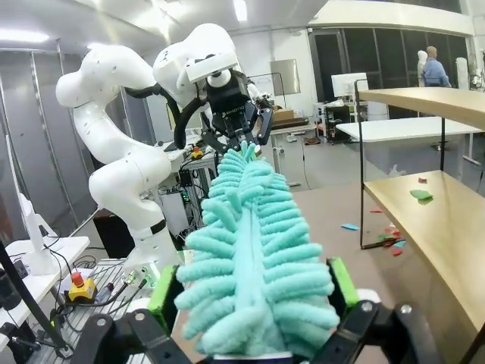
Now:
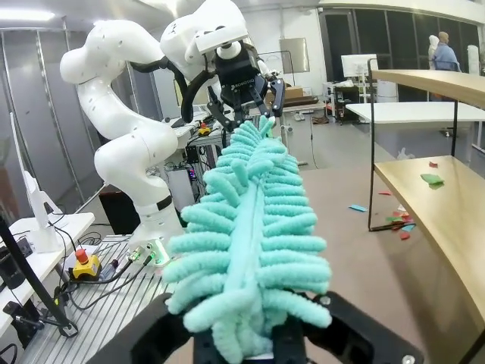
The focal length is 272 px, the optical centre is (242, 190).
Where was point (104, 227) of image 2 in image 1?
[98, 250]
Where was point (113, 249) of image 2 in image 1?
[108, 273]
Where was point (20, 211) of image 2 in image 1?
[14, 233]
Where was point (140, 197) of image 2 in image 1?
[134, 221]
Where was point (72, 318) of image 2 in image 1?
[68, 340]
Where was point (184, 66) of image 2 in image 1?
[176, 93]
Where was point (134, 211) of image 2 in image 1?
[128, 235]
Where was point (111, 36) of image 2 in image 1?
[106, 62]
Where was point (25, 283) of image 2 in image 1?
[21, 305]
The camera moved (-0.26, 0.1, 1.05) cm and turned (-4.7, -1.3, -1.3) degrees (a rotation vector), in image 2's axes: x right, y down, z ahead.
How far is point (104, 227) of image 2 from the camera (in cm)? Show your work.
Same point in image 1: (98, 250)
Lens distortion: too large to triangulate
Depth ≈ 262.4 cm
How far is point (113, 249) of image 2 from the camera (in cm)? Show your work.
Same point in image 1: (108, 273)
Lens distortion: too large to triangulate
Depth ≈ 90.8 cm
